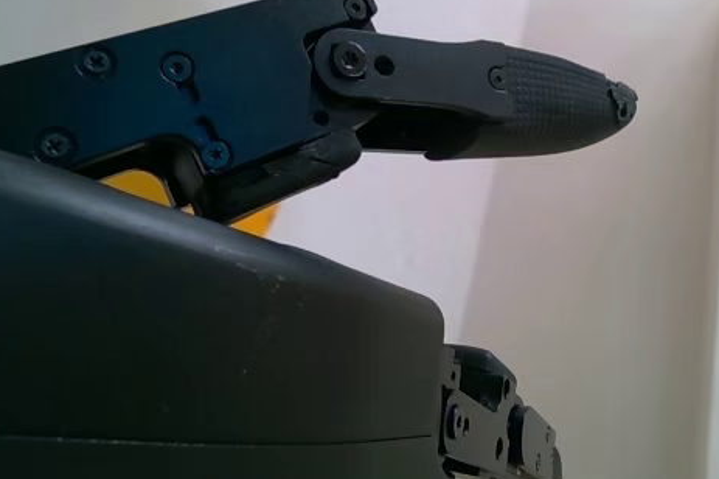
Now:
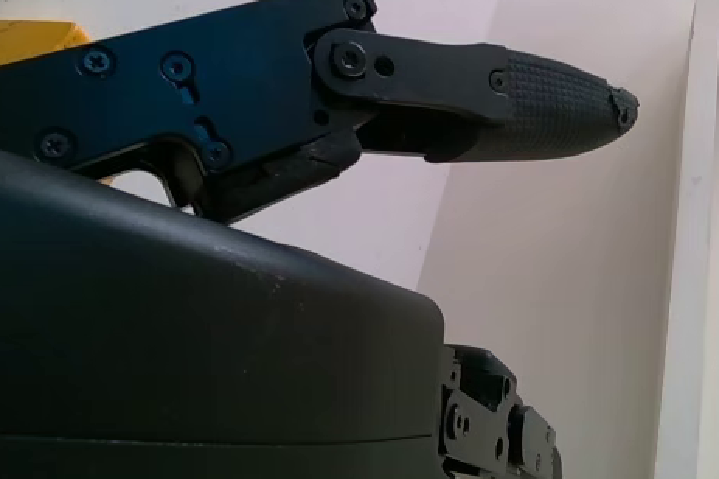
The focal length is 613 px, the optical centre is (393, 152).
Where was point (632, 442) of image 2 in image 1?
[686, 393]
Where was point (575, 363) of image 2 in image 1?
[626, 319]
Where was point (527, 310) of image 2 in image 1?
[575, 270]
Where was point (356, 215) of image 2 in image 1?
[423, 206]
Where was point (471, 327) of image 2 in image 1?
[521, 289]
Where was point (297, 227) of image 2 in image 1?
[374, 229]
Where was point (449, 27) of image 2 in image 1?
[496, 4]
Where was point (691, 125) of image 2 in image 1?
out of view
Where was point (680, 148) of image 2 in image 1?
out of view
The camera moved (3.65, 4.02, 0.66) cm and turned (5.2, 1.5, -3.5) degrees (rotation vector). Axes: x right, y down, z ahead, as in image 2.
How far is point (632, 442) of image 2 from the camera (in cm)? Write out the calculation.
Same point in image 1: (686, 393)
Lens distortion: small
Without the rotation = (686, 393) rotated by (-5.2, -1.5, 3.5) degrees = (661, 474)
Shift in y = 474 - 442 = 32 px
Pixels from centre = 474 - 152 = 322 px
Depth = (focal length * move down - pixels from centre * move ahead) / shift = (613 * 4.02 - 322 * 0.66) / 32 = (2464.26 - 212.52) / 32 = 2251.74 / 32 = 70.4 cm
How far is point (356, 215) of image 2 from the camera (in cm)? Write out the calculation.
Same point in image 1: (423, 206)
Lens distortion: small
Without the rotation = (423, 206) rotated by (-5.2, -1.5, 3.5) degrees = (402, 264)
Shift in y = 264 - 215 = 49 px
Pixels from centre = 264 - 152 = 112 px
Depth = (focal length * move down - pixels from centre * move ahead) / shift = (613 * 4.02 - 112 * 0.66) / 49 = (2464.26 - 73.92) / 49 = 2390.34 / 49 = 48.8 cm
